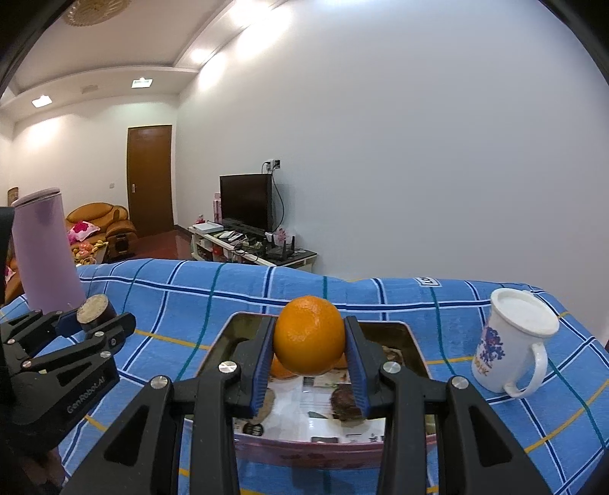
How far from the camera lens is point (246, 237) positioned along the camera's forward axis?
1798 mm

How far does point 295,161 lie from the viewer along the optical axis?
1.57 metres

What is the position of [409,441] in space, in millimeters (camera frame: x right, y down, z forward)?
(26, 46, 43)

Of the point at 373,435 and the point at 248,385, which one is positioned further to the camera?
the point at 373,435

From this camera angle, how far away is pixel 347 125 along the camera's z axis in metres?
1.22

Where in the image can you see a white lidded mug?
(512, 343)

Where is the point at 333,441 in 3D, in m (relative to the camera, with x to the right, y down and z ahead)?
(0.022, 0.146, 0.151)

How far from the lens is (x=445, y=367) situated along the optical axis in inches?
8.91

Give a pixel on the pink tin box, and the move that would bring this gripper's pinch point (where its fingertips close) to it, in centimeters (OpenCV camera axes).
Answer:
[305,444], offset (-0.2, 7.8, -1.3)

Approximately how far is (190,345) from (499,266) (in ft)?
3.96

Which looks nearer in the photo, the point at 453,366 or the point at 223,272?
the point at 453,366

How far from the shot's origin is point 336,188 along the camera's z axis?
1.39 metres

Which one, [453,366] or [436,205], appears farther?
[436,205]

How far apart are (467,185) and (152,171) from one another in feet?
14.64

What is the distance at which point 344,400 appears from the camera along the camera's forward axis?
16.8cm

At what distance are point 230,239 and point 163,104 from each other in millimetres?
3591

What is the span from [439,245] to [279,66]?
1.82 metres

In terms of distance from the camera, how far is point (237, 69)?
5.852ft

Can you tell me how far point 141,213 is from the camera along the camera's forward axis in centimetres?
334.3
